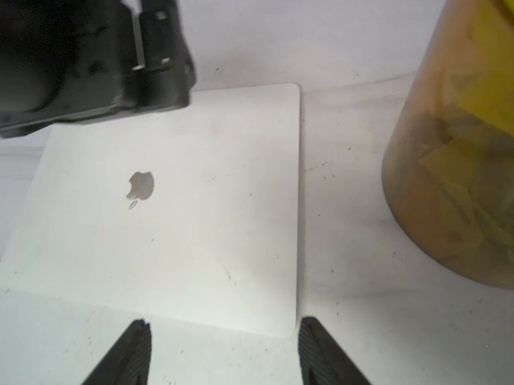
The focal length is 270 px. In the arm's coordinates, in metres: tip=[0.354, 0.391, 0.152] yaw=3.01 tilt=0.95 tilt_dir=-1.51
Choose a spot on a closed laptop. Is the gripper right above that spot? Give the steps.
Closed laptop: pixel (174, 213)
Going straight down, the gripper lands at: (266, 329)
Offset right in the picture ≈ -0.083 m
Offset up in the picture ≈ 0.092 m
Picture right, in the arm's axes = (cos(yaw), sin(yaw)) = (cos(3.01), sin(3.01)) = (-0.991, 0.131)
Picture up, in the arm's axes = (-sin(yaw), cos(yaw)) = (-0.131, -0.991)
Move = offset right × picture right + offset up × picture up = -0.083 × (-0.991, 0.131) + 0.092 × (-0.131, -0.991) = (0.070, -0.102) m
Target = tip + move = (0.354, 0.391) + (0.070, -0.102) = (0.424, 0.289) m
Length of the move = √(0.070² + (-0.102)²) = 0.124 m
Lined up (within 0.02 m)? 0.124 ≥ 0.02, so no
